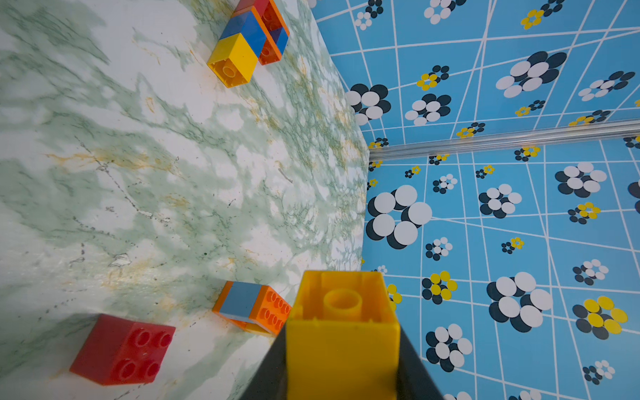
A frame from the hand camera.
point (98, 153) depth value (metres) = 0.181
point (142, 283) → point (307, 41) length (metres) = 0.468
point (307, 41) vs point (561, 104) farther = point (561, 104)
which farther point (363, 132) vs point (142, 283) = point (363, 132)
